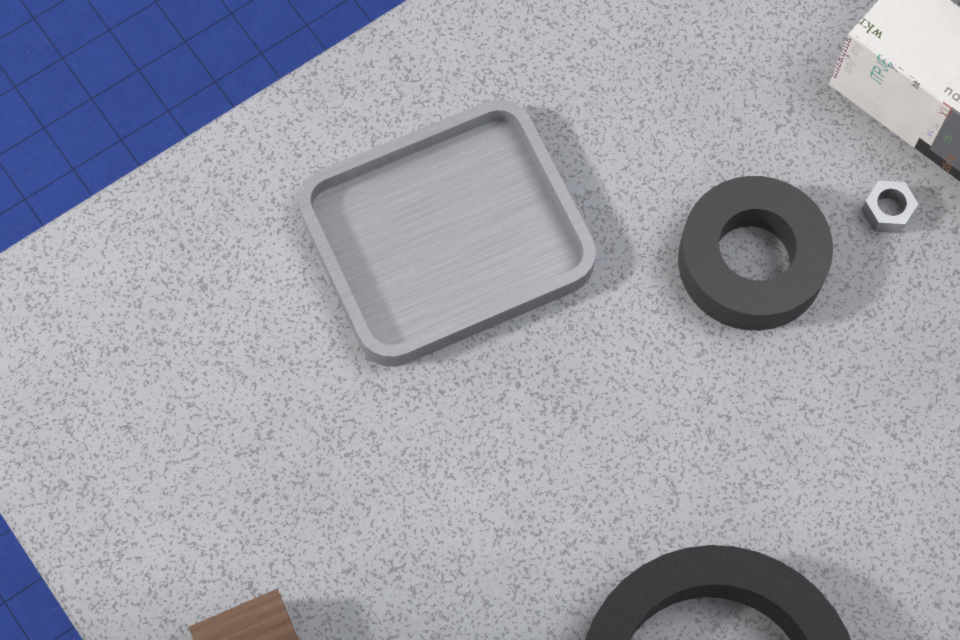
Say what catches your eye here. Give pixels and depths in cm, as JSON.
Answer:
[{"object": "tray", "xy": [446, 232], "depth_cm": 83.1}]

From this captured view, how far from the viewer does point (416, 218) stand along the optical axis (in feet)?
2.733

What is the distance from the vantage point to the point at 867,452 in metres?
0.803

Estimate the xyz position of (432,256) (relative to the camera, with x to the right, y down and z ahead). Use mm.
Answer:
(-20, -27, 827)

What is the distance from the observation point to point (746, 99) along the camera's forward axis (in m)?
0.857

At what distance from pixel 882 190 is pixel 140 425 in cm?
32.4

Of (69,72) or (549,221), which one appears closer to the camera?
(549,221)

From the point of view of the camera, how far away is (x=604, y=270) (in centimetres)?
82.9

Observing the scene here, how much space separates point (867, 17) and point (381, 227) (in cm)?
22.0

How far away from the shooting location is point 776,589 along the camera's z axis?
75.9cm

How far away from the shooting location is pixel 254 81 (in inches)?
69.81

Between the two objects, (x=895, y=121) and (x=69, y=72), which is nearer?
(x=895, y=121)

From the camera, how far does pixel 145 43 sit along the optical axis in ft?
5.857

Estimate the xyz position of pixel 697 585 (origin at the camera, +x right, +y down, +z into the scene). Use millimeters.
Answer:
(84, 102, 759)

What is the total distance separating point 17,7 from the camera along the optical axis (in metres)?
1.797

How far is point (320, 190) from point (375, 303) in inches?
2.19

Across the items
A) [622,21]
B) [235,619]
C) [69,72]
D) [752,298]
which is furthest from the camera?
[69,72]

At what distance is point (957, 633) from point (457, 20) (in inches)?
13.23
